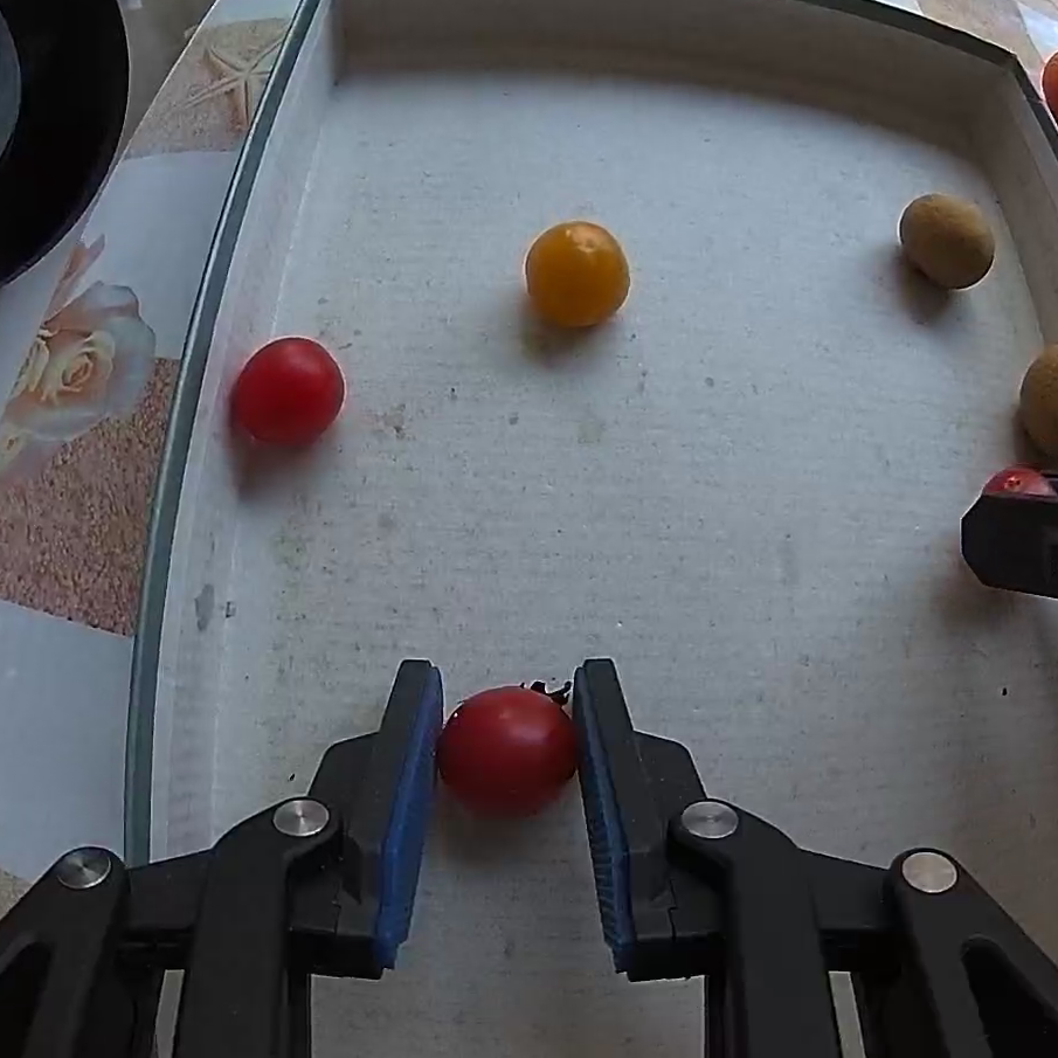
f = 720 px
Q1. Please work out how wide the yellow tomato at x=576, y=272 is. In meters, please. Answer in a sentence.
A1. The true width of the yellow tomato at x=576, y=272 is 0.022 m.

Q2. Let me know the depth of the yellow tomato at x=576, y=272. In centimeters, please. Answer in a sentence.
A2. In camera coordinates, the yellow tomato at x=576, y=272 has a depth of 13.7 cm.

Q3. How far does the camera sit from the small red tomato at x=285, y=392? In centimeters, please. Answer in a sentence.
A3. The camera sees the small red tomato at x=285, y=392 at a depth of 12.9 cm.

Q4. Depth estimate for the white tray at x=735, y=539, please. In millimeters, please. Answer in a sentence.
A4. The range from the camera to the white tray at x=735, y=539 is 139 mm.

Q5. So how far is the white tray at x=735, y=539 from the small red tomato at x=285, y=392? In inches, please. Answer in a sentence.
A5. The direct distance between the white tray at x=735, y=539 and the small red tomato at x=285, y=392 works out to 3.6 in.

